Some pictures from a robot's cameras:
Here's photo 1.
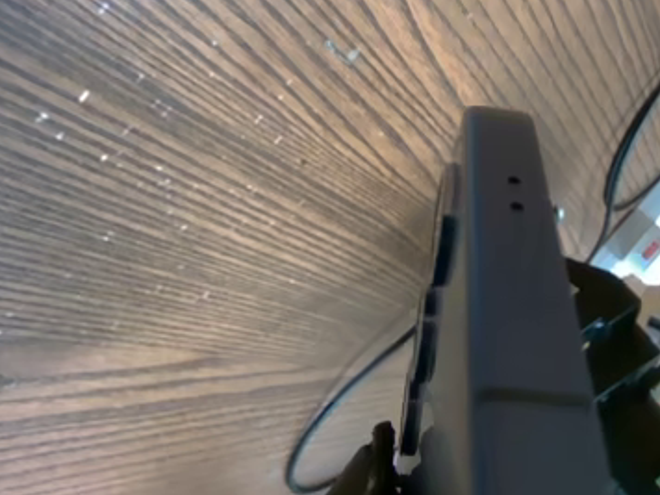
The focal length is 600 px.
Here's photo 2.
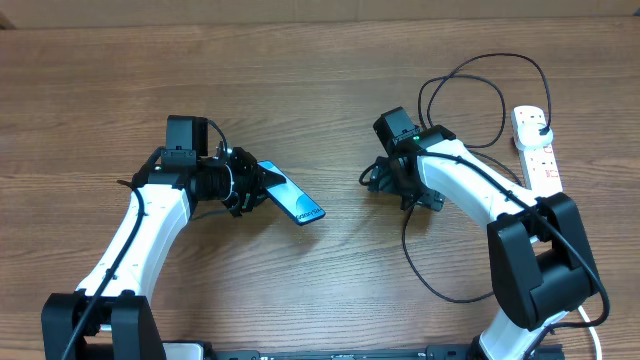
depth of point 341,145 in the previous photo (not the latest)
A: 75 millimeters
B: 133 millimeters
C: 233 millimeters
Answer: C: 233 millimeters
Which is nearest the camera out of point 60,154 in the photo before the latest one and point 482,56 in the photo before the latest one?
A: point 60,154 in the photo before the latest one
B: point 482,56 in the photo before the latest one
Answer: A: point 60,154 in the photo before the latest one
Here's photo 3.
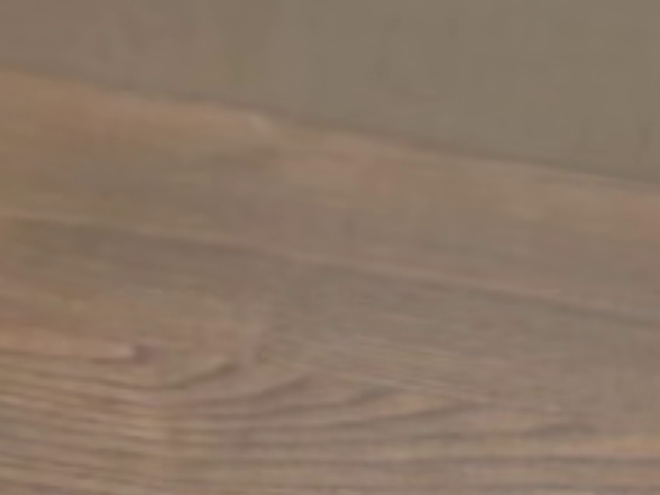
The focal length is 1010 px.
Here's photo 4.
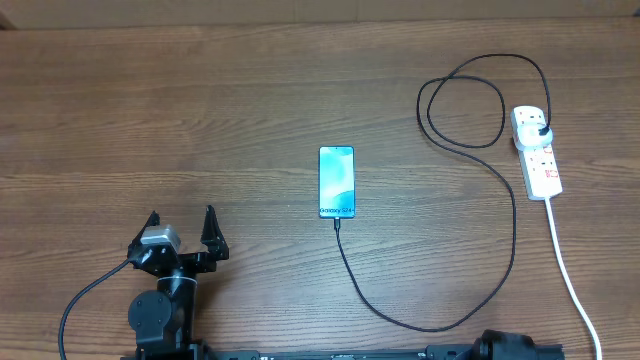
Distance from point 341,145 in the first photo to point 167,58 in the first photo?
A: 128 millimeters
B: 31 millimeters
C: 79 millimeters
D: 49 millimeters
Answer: C: 79 millimeters
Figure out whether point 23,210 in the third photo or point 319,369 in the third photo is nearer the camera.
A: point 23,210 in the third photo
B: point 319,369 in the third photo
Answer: B: point 319,369 in the third photo
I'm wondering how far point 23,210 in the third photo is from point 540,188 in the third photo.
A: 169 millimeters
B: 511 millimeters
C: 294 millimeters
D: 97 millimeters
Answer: C: 294 millimeters
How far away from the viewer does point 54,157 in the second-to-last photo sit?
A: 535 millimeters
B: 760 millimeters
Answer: A: 535 millimeters
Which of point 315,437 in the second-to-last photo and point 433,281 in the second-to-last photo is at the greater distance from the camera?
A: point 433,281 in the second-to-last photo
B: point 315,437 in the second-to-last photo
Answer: A: point 433,281 in the second-to-last photo
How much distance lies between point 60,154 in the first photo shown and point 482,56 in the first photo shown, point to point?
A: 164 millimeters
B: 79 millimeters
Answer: A: 164 millimeters
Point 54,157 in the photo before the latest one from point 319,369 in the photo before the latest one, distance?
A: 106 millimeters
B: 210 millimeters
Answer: B: 210 millimeters
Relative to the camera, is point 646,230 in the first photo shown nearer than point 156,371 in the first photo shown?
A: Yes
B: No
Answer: B: No
